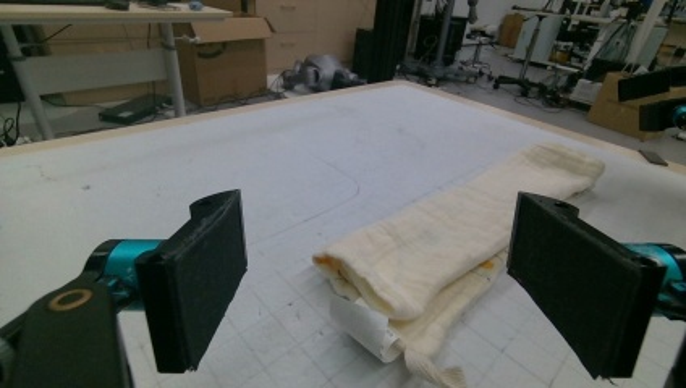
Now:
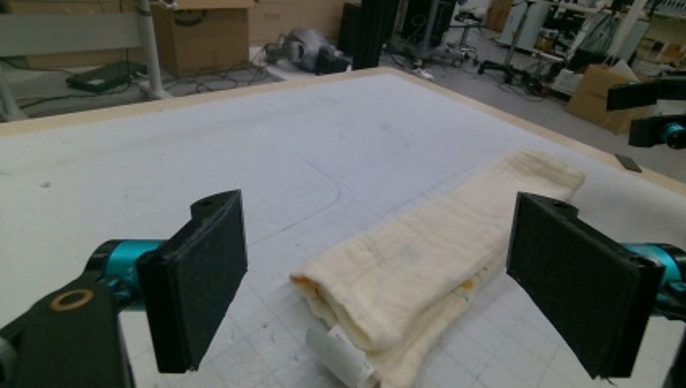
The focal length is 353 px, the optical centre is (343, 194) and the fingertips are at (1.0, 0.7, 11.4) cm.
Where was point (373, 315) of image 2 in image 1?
[395, 289]
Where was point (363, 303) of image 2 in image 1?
[384, 278]
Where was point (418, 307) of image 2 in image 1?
[439, 283]
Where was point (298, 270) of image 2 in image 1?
[321, 251]
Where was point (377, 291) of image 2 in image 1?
[398, 271]
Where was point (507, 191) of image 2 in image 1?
[524, 181]
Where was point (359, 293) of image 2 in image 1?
[381, 272]
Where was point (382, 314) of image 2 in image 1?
[403, 290]
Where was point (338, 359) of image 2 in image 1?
[361, 324]
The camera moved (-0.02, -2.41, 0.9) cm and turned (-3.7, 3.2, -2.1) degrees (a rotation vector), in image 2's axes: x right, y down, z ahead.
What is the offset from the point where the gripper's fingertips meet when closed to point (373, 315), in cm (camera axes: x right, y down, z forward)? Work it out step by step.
Match in image 1: (395, 289)
Lens distortion: small
Corrected for the turn = (395, 289) rotated by (3.7, -3.2, 2.1) degrees = (371, 266)
Parallax in y = 266 - 315 = -49 px
Pixels from centre = 266 - 194 = 72 px
Depth = (focal length · move down - pixels from centre · move ahead) / parallax = (353 · (-2.41) - 72 · 0.9) / (-49) = (-850.73 - 64.8) / (-49) = -915.53 / (-49) = 18.7 cm
Right of the camera = (x - centre x) · depth / focal length = (373 - 343) · 18.7 / 353 = 1.6 cm
Down from the camera = (y - centre y) · depth / focal length = (315 - 194) · 18.7 / 353 = 6.4 cm
Offset = (right, down, depth) - fingertips = (1.6, 6.4, 18.7) - (1.0, 0.7, 11.4) = (0.6, 5.7, 7.3) cm
Between the fingers? no
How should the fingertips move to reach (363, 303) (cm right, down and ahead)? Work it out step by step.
Match in image 1: (384, 278)
Lens distortion: small
Corrected for the turn = (384, 278) rotated by (3.7, -3.2, 2.1) degrees = (361, 255)
Parallax in y = 255 - 303 = -48 px
Pixels from centre = 255 - 194 = 61 px
Depth = (focal length · move down - pixels from centre · move ahead) / parallax = (353 · (-2.41) - 61 · 0.9) / (-48) = (-850.73 - 54.9) / (-48) = -905.63 / (-48) = 18.9 cm
Right of the camera = (x - centre x) · depth / focal length = (363 - 343) · 18.9 / 353 = 1.1 cm
Down from the camera = (y - centre y) · depth / focal length = (303 - 194) · 18.9 / 353 = 5.8 cm
Offset = (right, down, depth) - fingertips = (1.1, 5.8, 18.9) - (1.0, 0.7, 11.4) = (0.1, 5.1, 7.5) cm
Between the fingers? no
